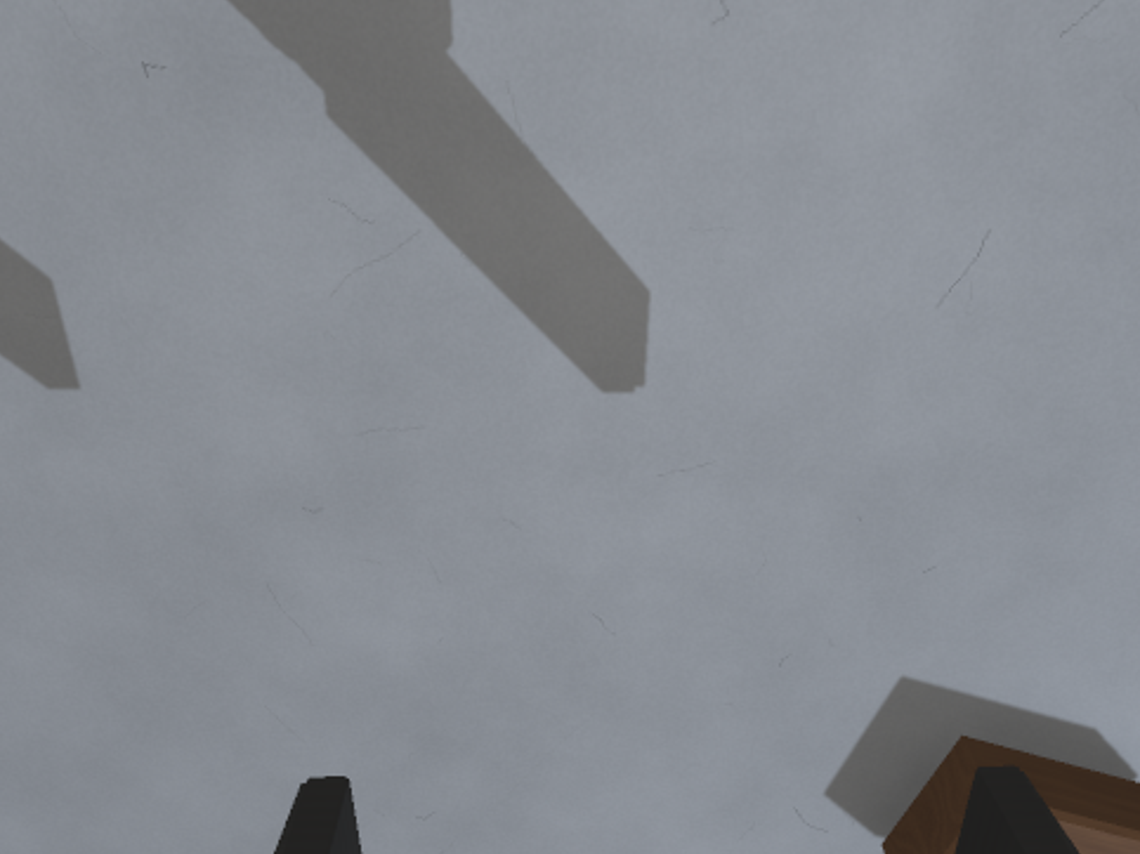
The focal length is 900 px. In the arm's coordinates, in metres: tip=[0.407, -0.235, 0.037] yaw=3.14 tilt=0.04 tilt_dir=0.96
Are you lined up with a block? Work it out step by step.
Block: at (1075, 793)
Going straight down, the gripper lands at: (634, 590)
Error right in the image: about 0.089 m
Error up in the image: about -0.043 m
Image right, in the arm's axes = (cos(yaw), sin(yaw)) = (cos(3.14), sin(3.14)) = (-1.000, 0.002)
Image up, in the arm's axes = (-sin(yaw), cos(yaw)) = (-0.002, -1.000)
Move = error right * image right + error up * image up = 0.089 * (-1.000, 0.002) + (-0.043) * (-0.002, -1.000) = (-0.089, 0.043) m
New position = tip + move = (0.407, -0.235) + (-0.089, 0.043) = (0.318, -0.192) m
Length of the move = sqrt((-0.089)^2 + 0.043^2) = 0.099 m
Lined up (within 0.02 m)? 0.099 >= 0.02, so no
